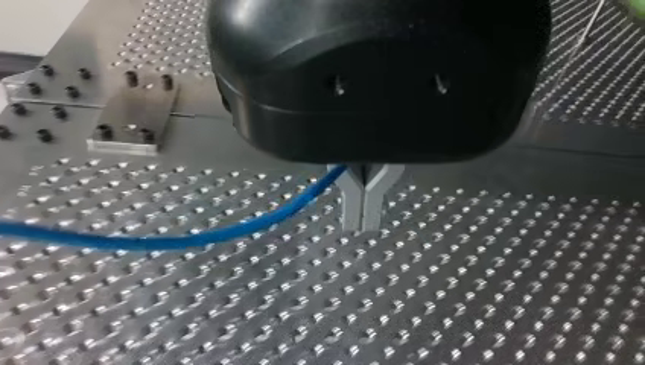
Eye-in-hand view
### Need the farther of the surface at <67, 143> and the surface at <336, 300> from the camera. Format: JSON
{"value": "surface at <67, 143>"}

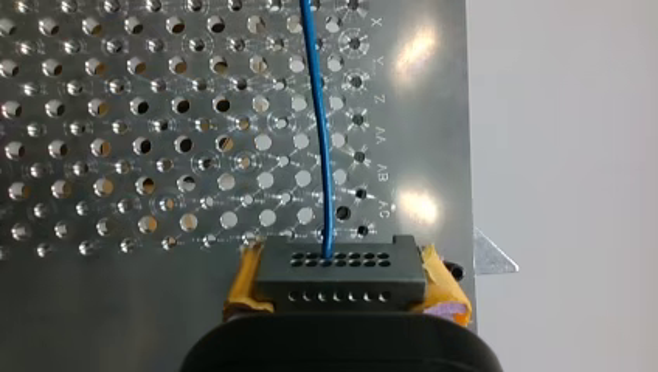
### Need the farther of the surface at <447, 223> and the surface at <627, 338> from the camera. Format: JSON
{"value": "surface at <627, 338>"}

